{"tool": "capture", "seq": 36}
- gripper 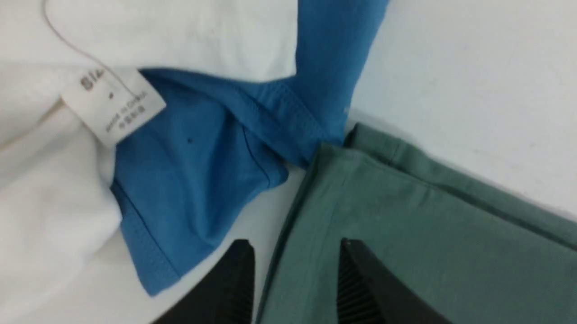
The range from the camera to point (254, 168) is 17cm.
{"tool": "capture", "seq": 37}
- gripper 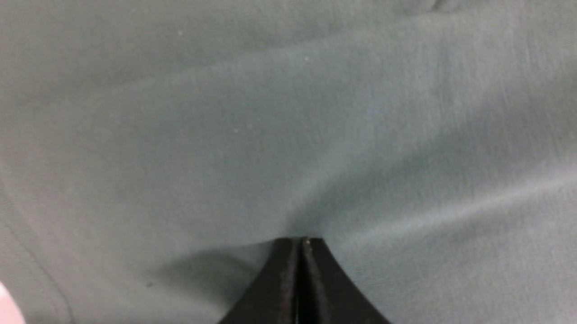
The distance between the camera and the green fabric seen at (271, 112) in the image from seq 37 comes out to 11cm.
